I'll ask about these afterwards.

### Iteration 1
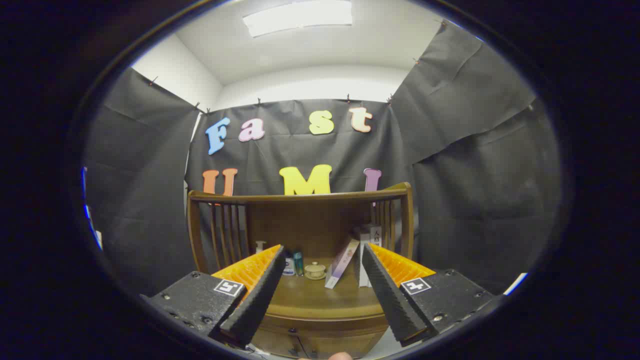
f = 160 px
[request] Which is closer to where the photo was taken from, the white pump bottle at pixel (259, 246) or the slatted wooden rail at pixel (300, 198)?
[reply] the slatted wooden rail
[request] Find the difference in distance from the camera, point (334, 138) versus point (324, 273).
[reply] 56.7 centimetres
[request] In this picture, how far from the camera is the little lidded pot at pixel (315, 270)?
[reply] 53.3 centimetres

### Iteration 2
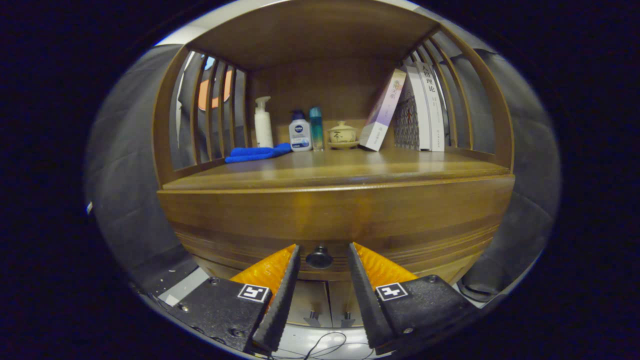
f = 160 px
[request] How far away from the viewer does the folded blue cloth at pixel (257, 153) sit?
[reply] 34.9 centimetres
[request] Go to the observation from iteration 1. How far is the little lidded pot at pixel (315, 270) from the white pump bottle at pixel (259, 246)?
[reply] 24.6 centimetres

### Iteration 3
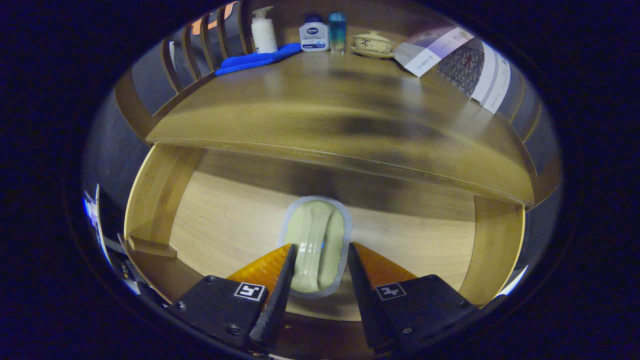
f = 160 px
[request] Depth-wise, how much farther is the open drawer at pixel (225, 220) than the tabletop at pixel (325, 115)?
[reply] 8.0 centimetres
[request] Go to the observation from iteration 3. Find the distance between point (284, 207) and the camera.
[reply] 18.8 centimetres
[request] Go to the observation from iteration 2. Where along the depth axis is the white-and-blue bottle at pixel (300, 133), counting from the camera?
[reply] 43.2 centimetres

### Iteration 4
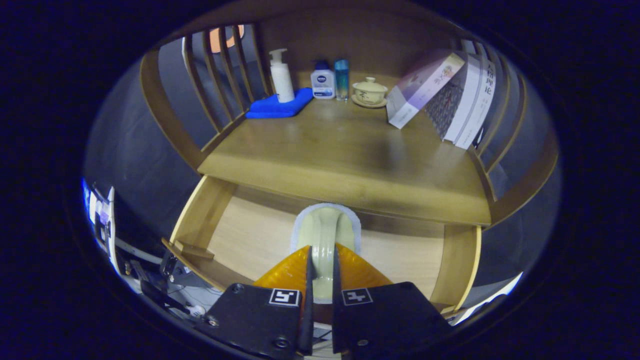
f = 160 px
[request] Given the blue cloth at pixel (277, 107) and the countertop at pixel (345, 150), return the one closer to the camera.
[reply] the countertop
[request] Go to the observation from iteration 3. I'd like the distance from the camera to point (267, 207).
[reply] 18.9 centimetres
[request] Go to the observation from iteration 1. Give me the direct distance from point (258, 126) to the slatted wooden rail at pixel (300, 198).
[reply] 109.1 centimetres

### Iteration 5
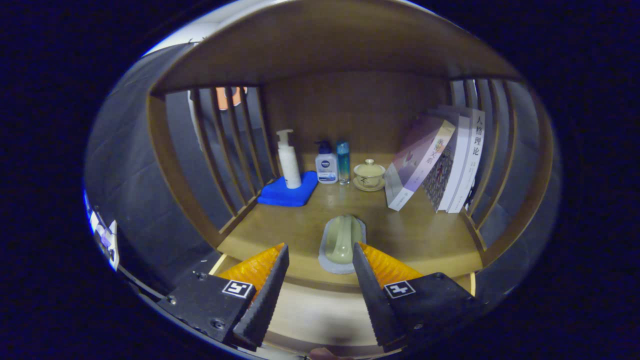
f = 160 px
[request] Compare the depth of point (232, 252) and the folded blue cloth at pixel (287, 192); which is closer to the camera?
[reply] point (232, 252)
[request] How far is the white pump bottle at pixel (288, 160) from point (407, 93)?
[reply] 37.4 centimetres
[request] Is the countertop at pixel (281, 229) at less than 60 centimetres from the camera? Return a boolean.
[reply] true
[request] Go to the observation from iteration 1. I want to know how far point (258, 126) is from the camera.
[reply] 113.1 centimetres

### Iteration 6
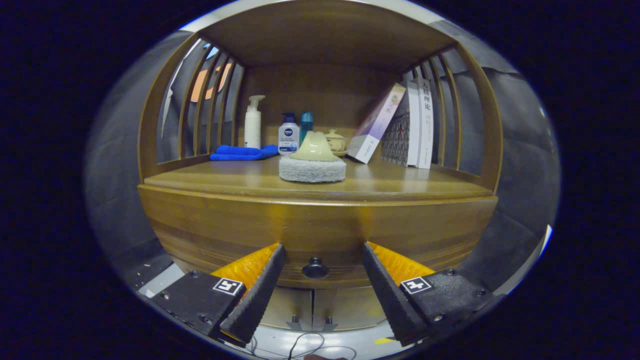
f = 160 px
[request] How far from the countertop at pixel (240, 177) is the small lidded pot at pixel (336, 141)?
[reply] 27.7 centimetres
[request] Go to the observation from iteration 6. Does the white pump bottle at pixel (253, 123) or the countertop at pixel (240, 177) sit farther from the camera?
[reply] the white pump bottle
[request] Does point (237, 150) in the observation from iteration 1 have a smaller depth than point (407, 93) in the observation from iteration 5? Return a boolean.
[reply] false
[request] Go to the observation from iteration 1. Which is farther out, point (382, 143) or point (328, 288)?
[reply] point (382, 143)
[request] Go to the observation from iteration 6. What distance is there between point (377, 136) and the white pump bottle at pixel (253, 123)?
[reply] 31.3 centimetres
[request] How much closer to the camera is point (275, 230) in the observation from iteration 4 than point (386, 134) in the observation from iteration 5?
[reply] 10.0 centimetres
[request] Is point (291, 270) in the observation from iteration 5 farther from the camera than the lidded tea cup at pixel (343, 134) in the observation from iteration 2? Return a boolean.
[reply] false
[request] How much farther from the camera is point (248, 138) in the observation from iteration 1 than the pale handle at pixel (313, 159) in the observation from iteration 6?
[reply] 93.6 centimetres
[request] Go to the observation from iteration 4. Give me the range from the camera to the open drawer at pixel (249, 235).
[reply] 28.0 centimetres
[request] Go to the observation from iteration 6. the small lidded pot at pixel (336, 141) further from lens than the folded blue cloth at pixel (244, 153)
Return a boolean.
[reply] true
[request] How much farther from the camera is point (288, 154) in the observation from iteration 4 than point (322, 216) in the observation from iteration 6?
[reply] 11.6 centimetres
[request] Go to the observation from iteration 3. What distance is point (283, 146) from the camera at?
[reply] 8.8 centimetres
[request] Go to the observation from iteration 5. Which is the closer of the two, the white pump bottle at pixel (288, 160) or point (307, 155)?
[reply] the white pump bottle at pixel (288, 160)
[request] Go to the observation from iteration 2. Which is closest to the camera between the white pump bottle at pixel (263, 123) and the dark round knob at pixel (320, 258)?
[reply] the dark round knob
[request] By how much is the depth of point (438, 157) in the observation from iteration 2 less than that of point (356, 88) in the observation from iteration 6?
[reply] 20.0 centimetres
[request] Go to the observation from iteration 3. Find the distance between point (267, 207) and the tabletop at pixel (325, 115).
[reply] 14.5 centimetres
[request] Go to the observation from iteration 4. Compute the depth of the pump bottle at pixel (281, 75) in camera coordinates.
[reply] 29.1 centimetres
